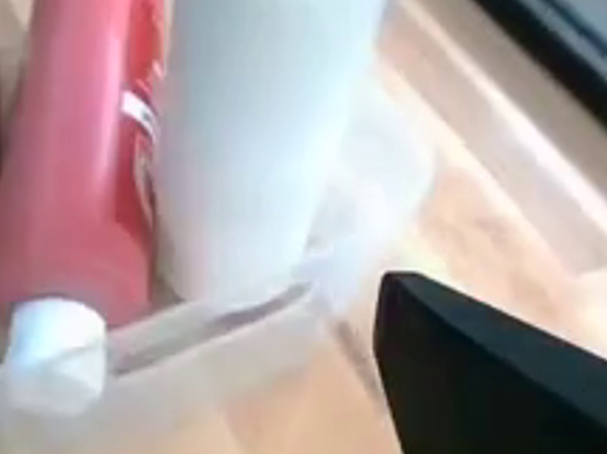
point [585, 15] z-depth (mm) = 396
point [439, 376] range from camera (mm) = 102
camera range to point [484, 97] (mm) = 381
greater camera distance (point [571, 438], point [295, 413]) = point [295, 413]
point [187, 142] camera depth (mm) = 241
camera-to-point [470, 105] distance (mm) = 378
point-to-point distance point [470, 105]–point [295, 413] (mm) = 152
